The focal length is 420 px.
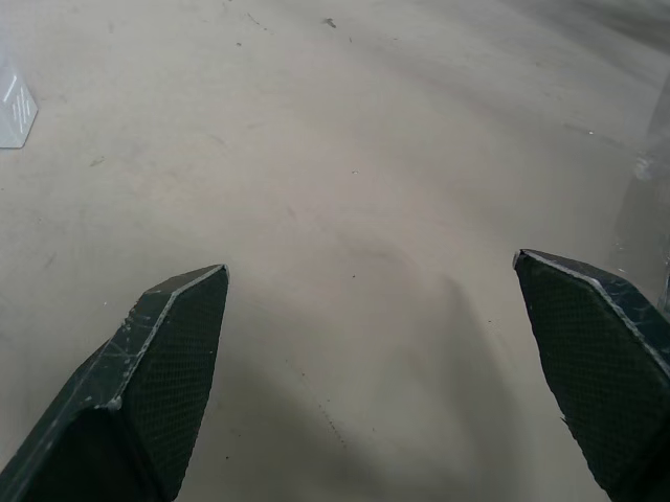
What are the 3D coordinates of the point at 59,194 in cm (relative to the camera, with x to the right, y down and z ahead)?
(-8.6, -1.8, 12.7)

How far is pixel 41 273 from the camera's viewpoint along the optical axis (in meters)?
0.11

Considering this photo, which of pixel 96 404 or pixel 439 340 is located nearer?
pixel 96 404

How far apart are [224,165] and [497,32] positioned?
0.17 meters

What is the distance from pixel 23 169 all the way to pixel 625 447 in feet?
0.56

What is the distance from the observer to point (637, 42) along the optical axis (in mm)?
238

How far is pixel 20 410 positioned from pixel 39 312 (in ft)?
0.08

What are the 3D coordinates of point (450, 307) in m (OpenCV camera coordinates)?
(0.034, 0.017, 0.122)

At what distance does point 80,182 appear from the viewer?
0.429 ft

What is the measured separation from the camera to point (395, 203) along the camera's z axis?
14.2 centimetres

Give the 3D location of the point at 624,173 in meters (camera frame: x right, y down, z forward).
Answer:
(0.122, -0.033, 0.172)

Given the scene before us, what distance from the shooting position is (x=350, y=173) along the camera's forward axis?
14.7cm

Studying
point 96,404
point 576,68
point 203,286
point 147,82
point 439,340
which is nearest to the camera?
point 96,404

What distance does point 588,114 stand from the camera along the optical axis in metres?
0.19

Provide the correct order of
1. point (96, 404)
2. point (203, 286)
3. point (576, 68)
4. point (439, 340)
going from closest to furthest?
point (96, 404) → point (203, 286) → point (439, 340) → point (576, 68)

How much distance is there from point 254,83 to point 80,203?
0.08 metres

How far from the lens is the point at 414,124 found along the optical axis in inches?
6.62

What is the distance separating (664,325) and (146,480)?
82 mm

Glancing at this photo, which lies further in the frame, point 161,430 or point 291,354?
point 291,354

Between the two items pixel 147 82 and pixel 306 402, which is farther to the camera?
pixel 147 82

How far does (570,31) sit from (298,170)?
0.20m

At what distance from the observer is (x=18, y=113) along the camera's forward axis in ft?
0.43

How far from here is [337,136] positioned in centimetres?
15.7
